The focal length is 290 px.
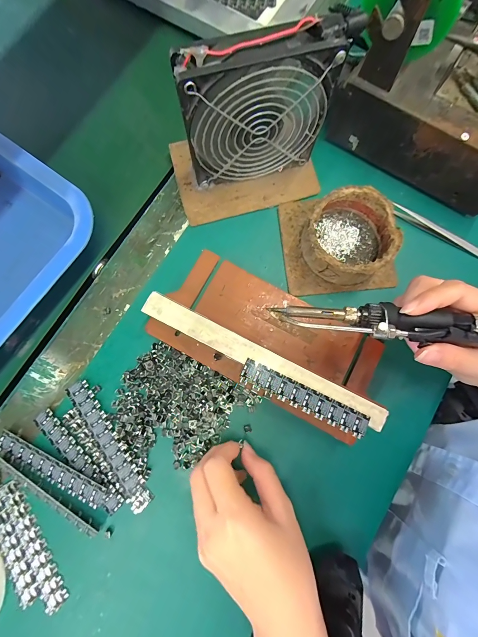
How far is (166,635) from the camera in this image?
24.2 centimetres

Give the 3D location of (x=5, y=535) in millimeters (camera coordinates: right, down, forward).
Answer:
(-200, 186, 245)

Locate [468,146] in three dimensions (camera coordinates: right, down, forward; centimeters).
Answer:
(19.6, -14.7, 24.4)

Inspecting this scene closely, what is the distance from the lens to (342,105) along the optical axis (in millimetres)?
274

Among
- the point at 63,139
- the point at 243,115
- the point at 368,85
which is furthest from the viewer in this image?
the point at 63,139

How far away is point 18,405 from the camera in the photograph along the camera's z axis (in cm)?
26.9

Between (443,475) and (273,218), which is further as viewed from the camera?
(273,218)

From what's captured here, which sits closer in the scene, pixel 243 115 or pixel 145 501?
pixel 243 115

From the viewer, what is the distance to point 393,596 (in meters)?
0.23

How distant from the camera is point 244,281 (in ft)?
0.94

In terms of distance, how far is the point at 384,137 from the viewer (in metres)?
0.28

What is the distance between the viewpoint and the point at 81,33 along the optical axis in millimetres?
347

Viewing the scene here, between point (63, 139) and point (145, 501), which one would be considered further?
point (63, 139)

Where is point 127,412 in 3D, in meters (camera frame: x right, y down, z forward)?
(-0.102, 0.086, 0.262)

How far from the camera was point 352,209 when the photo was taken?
29.7 centimetres

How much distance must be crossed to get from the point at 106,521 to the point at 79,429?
0.08 m

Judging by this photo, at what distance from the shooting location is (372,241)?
11.64 inches

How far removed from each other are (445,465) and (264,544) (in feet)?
0.56

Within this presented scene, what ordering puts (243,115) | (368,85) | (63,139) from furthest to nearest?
1. (63,139)
2. (368,85)
3. (243,115)

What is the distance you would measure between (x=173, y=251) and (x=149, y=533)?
0.26 m

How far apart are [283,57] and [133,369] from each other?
0.27m

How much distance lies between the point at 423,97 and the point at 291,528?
36.3cm

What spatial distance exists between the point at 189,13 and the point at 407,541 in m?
0.57
